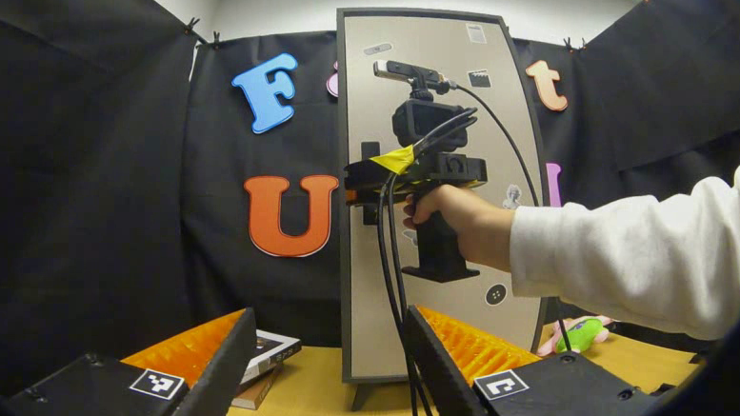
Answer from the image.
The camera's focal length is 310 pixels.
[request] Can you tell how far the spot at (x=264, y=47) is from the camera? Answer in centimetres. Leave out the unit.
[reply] 102.4
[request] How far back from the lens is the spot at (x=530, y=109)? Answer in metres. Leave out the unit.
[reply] 0.536
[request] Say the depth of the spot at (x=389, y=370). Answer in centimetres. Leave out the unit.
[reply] 48.7
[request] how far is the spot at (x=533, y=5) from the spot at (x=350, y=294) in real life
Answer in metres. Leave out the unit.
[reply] 2.265
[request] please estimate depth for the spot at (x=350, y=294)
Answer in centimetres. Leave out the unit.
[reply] 48.6
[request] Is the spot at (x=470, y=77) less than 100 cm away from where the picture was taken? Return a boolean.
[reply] true
